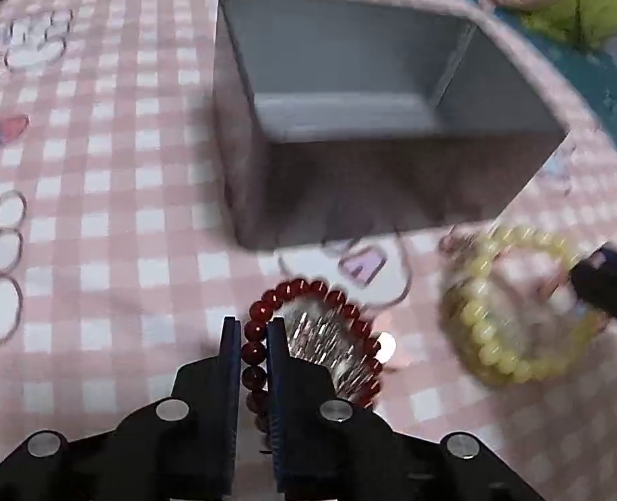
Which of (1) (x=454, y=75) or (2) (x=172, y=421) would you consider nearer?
(2) (x=172, y=421)

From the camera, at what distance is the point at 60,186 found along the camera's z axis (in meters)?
0.163

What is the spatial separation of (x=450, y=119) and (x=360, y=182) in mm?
131

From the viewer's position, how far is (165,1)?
0.837 ft

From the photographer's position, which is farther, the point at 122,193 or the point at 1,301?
the point at 122,193

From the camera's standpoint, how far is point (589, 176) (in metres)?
0.258

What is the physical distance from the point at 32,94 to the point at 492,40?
0.852ft

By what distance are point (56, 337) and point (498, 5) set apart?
150.3 cm

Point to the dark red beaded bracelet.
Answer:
[252, 360]

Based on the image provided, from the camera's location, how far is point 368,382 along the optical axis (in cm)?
14.2

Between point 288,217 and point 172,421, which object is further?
point 288,217

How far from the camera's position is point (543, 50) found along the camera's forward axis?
1031 millimetres

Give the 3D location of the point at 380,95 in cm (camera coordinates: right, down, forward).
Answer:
(4.5, -9.2, 23.5)

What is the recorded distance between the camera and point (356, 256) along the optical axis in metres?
0.180

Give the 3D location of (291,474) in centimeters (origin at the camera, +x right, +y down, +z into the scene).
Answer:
(-0.2, 4.1, 6.8)

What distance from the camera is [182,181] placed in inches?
7.05

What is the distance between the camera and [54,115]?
182 millimetres

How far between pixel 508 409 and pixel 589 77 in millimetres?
1378
